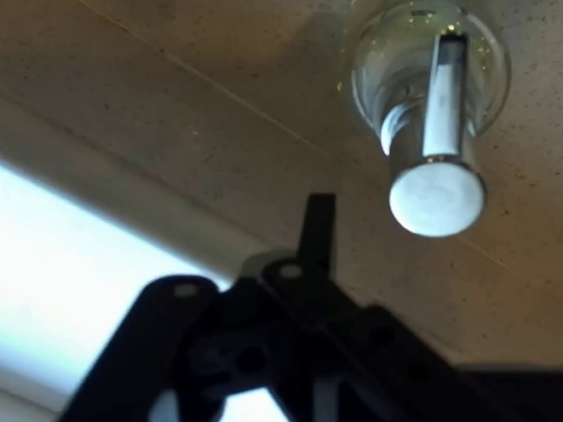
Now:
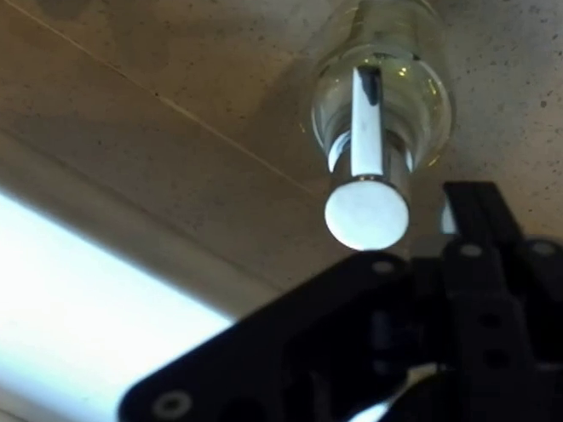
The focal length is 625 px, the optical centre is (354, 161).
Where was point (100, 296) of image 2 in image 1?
[124, 281]
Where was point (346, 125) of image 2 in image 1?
[399, 95]
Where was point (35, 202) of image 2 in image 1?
[49, 181]
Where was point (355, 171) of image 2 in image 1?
[427, 151]
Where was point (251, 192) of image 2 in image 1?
[268, 158]
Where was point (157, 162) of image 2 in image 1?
[169, 126]
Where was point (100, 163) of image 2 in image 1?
[110, 130]
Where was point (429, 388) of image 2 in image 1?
on the gripper
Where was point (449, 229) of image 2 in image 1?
on the gripper
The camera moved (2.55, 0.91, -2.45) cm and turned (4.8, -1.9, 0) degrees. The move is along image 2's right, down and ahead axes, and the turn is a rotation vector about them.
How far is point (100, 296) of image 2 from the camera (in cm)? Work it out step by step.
Match in image 1: (124, 281)
Lens distortion: small
With the camera's turn undone = (124, 281) rotated by (-4.8, 1.9, 0) degrees = (143, 335)
Disparity in x = 143 - 100 = 43 px
Pixels from centre = 143 - 354 = -211 px
Depth = (focal length · move right - pixels from centre · move ahead) / disparity = (625 · 2.55 - (-211) · (-2.45)) / 43 = (1593.75 - 516.95) / 43 = 1076.8 / 43 = 25.0 cm
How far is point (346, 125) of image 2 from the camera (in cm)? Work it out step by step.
Match in image 1: (399, 95)
Lens distortion: small
With the camera's turn undone = (399, 95) rotated by (-4.8, 1.9, 0) degrees = (420, 147)
Disparity in x = 420 - 346 = 74 px
Pixels from centre = 420 - 354 = 66 px
Depth = (focal length · move right - pixels from centre · move ahead) / disparity = (625 · 2.55 - 66 · (-2.45)) / 74 = (1593.75 - (-161.7)) / 74 = 1755.45 / 74 = 23.7 cm
